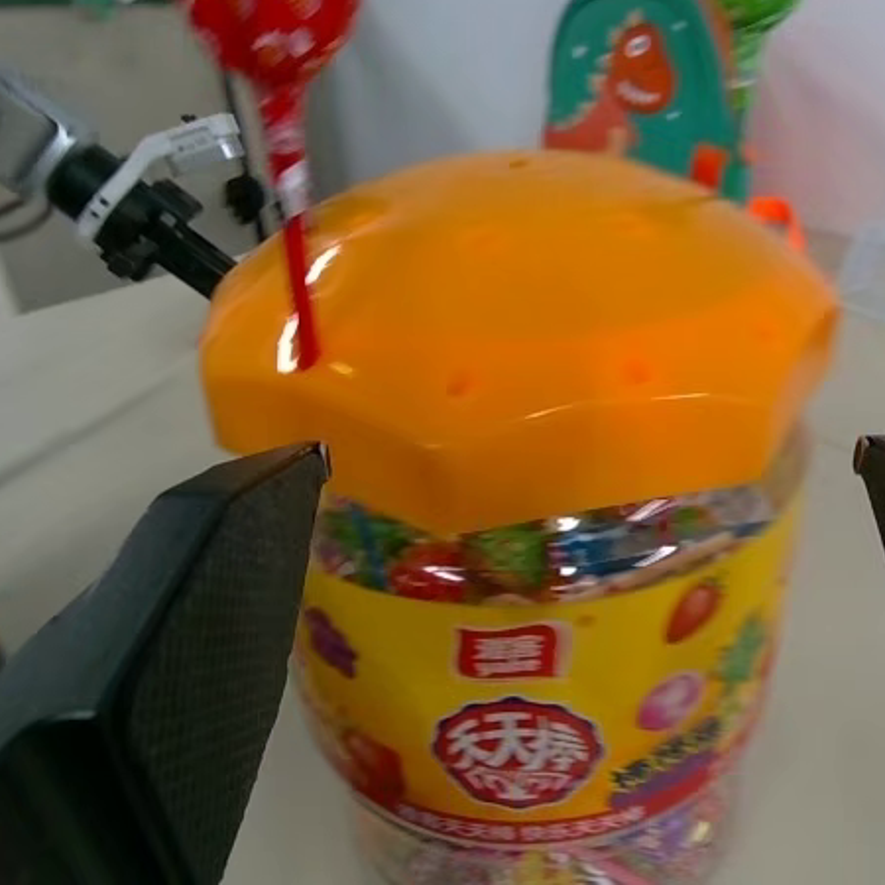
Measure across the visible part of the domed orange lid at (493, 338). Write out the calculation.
Actual size ≈ 12.9 cm
Endpoints: (205, 389), (825, 281)
Size in pixels = √((825 - 205)² + (389 - 281)²) = 629 px
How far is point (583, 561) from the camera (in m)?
0.144
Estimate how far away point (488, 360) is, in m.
0.126
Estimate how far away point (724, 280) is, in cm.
14.3
